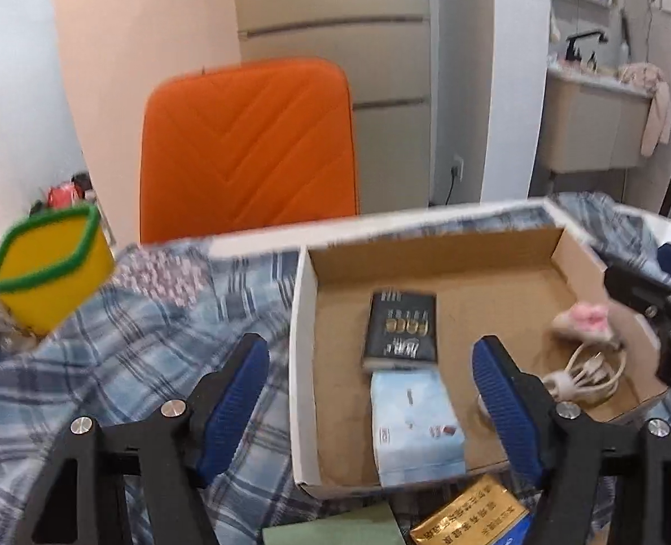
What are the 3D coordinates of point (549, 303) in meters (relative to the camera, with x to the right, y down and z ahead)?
(0.178, 0.029, 0.251)

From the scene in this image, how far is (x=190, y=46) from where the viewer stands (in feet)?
3.496

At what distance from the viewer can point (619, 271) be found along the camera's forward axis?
121mm

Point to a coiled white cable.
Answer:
(589, 373)

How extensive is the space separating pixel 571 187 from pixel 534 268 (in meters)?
1.933

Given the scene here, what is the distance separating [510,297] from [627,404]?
0.136m

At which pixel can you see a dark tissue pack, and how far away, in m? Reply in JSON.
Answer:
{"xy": [401, 331], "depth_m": 0.226}

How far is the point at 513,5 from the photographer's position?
2.437ft

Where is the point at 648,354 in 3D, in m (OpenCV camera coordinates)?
(0.213, 0.063, 0.161)

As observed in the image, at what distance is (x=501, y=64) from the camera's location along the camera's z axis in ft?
2.882

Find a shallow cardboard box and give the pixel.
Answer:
(307, 300)

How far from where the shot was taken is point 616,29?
1.058 m

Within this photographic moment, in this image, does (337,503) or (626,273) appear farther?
(337,503)

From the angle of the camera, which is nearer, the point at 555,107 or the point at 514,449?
the point at 514,449

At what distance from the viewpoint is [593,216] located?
1.081ft

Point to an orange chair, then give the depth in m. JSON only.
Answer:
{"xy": [250, 153], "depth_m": 0.412}

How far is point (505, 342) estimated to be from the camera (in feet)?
0.758

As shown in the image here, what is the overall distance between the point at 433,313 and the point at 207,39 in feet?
4.481

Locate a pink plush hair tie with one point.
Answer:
[586,322]

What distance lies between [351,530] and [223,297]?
21.7 cm

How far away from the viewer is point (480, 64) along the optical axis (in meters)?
0.951

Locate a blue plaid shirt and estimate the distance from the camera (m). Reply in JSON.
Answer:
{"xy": [87, 351], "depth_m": 0.213}
